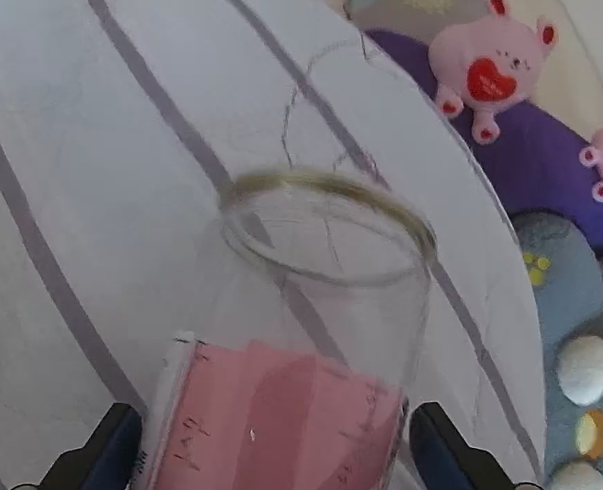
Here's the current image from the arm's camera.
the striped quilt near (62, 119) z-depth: 14 cm.
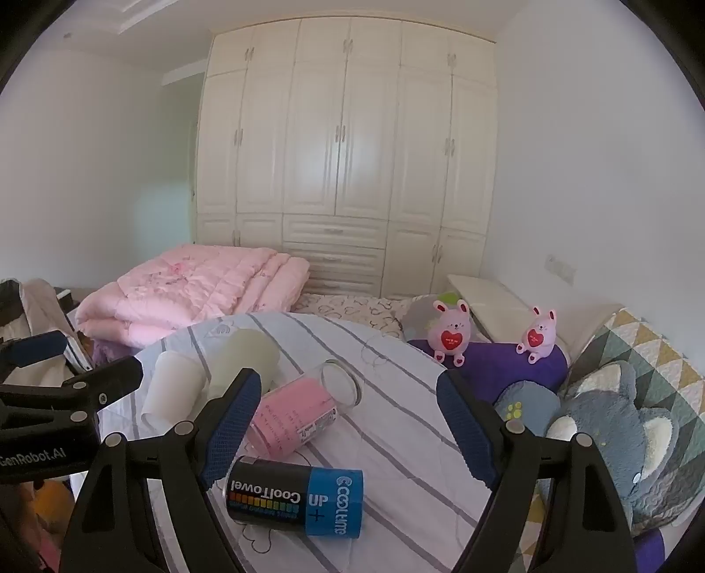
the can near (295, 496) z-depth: 16 cm.
